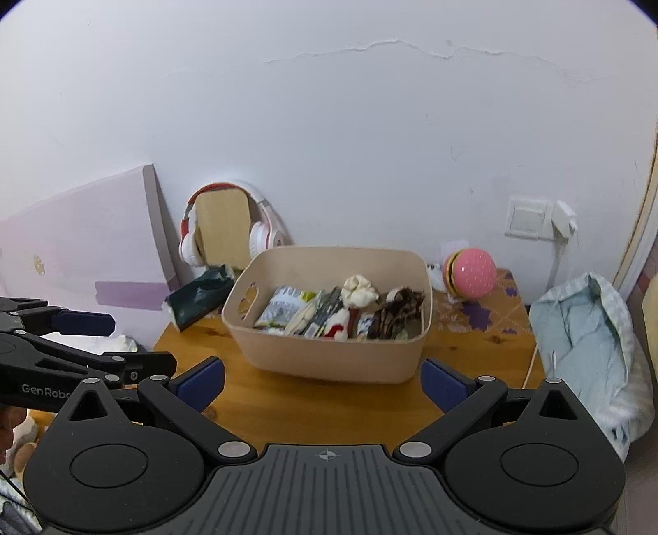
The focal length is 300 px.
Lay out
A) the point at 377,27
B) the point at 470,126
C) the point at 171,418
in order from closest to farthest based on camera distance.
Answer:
the point at 171,418, the point at 377,27, the point at 470,126

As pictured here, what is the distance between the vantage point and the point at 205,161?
578 millimetres

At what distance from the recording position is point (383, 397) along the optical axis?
1.380 feet

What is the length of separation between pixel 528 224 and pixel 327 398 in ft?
1.70

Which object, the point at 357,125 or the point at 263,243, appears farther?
the point at 263,243

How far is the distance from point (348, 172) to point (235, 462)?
1.843 feet

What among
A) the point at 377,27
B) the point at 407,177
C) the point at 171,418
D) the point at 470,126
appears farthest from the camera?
the point at 407,177

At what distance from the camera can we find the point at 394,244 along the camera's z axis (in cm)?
62.8

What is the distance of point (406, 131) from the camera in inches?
18.84

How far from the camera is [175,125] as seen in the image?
530mm

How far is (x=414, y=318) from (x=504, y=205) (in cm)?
30.8

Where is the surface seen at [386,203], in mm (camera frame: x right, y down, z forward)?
(118, -163, 575)

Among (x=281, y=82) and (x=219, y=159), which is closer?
(x=281, y=82)

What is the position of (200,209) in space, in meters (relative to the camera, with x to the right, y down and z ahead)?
(-0.275, -0.171, 0.618)

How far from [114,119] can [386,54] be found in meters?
0.62

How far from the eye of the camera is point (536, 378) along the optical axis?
1.284 feet

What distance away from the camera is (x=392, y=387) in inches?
16.96

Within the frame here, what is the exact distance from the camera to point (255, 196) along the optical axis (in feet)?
1.91

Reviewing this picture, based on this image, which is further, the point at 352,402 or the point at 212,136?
the point at 212,136

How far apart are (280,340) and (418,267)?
249mm

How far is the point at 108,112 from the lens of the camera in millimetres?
509

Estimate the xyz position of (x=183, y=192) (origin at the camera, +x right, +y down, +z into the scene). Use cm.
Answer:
(-33.1, -22.0, 63.2)

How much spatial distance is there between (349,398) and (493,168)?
0.48 metres
